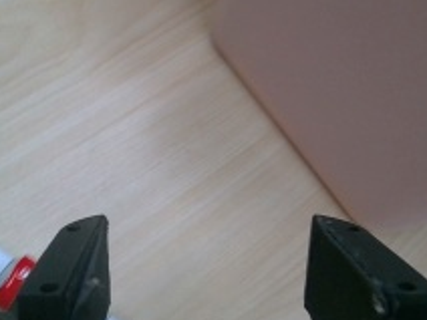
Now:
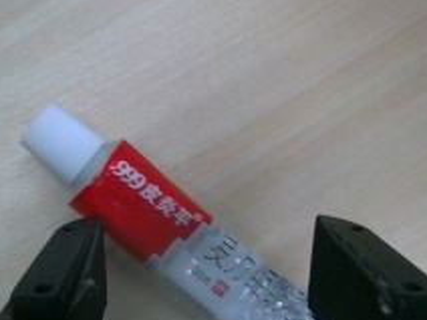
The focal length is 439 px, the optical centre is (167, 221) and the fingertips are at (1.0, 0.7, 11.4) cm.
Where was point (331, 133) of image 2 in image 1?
[179, 238]
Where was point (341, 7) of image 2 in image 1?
[175, 158]
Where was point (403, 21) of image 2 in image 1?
[219, 163]
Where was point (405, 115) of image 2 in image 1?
[231, 222]
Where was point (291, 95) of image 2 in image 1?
[148, 216]
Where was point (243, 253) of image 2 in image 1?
out of view
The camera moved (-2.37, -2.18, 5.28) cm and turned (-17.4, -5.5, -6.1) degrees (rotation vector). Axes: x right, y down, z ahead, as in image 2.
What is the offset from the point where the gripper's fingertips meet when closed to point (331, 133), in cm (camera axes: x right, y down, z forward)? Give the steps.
Match in image 1: (179, 238)
Lens distortion: small
Without the rotation = (179, 238) rotated by (17.4, 5.5, 6.1) degrees = (228, 105)
Disparity in x = 228 - 331 = -103 px
Pixels from centre = 228 - 167 = 61 px
Depth = (focal length * move right - pixels from centre * move ahead) / disparity = (439 * (-2.37) - 61 * 5.28) / (-103) = (-1040.43 - 322.08) / (-103) = -1362.51 / (-103) = 13.2 cm
Right of the camera = (x - centre x) * depth / focal length = (331 - 167) * 13.2 / 439 = 4.9 cm
Down from the camera = (y - centre y) * depth / focal length = (133 - 221) * 13.2 / 439 = -2.6 cm
From the fingertips = (right, down, depth) - fingertips = (4.9, -2.6, 13.2) - (1.0, 0.7, 11.4) = (3.9, -3.3, 1.8) cm
Between the fingers? no
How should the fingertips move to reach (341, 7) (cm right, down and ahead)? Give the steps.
Match in image 1: (175, 158)
Lens distortion: small
Without the rotation = (175, 158) rotated by (17.4, 5.5, 6.1) degrees = (235, 14)
Disparity in x = 235 - 341 = -106 px
Pixels from centre = 235 - 167 = 68 px
Depth = (focal length * move right - pixels from centre * move ahead) / disparity = (439 * (-2.37) - 68 * 5.28) / (-106) = (-1040.43 - 359.04) / (-106) = -1399.47 / (-106) = 13.2 cm
Right of the camera = (x - centre x) * depth / focal length = (341 - 167) * 13.2 / 439 = 5.2 cm
Down from the camera = (y - centre y) * depth / focal length = (7 - 221) * 13.2 / 439 = -6.4 cm
From the fingertips = (right, down, depth) - fingertips = (5.2, -6.4, 13.2) - (1.0, 0.7, 11.4) = (4.2, -7.1, 1.8) cm
Between the fingers? no
